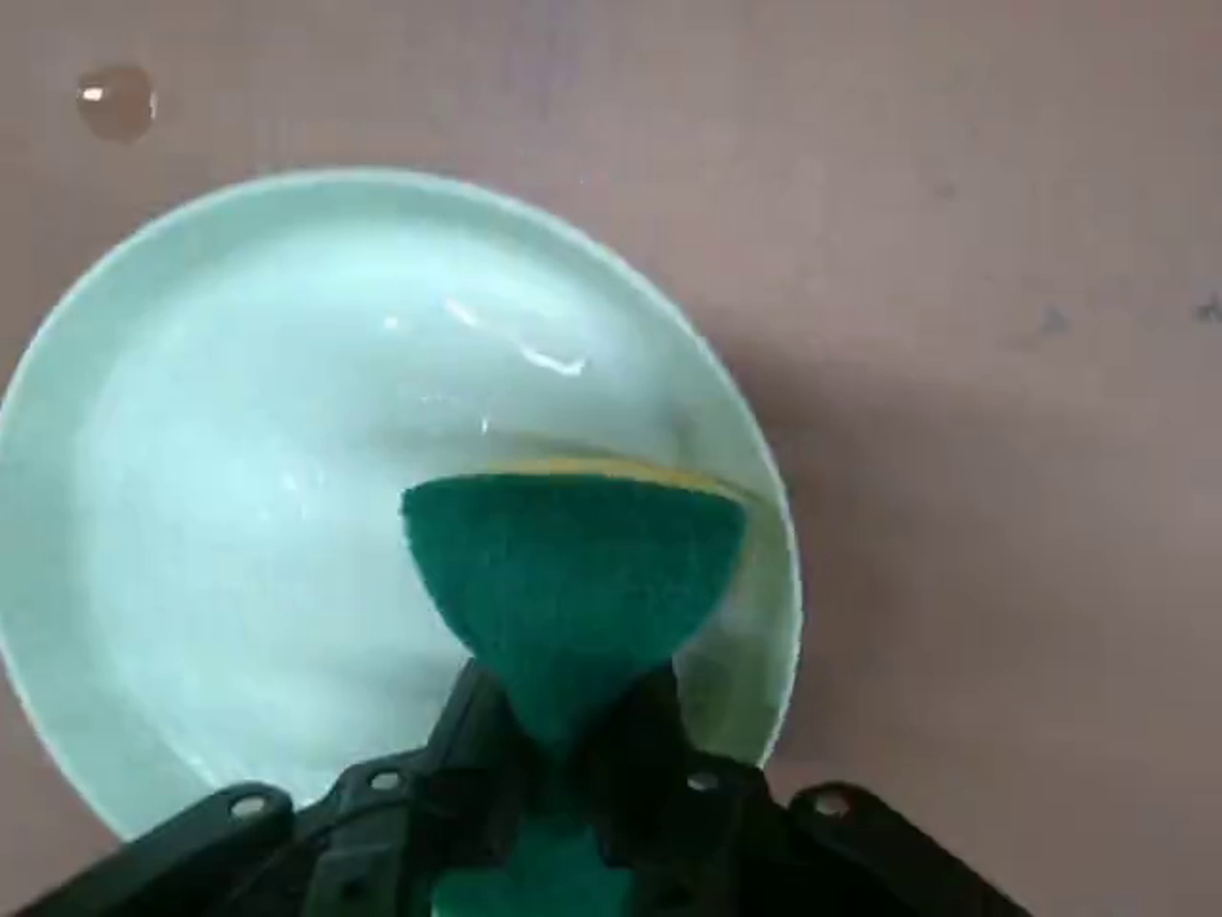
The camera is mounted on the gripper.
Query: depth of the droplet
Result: roughly 16.4 centimeters
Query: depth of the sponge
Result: roughly 12.7 centimeters
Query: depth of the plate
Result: roughly 17.3 centimeters
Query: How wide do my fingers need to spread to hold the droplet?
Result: roughly 1.8 centimeters
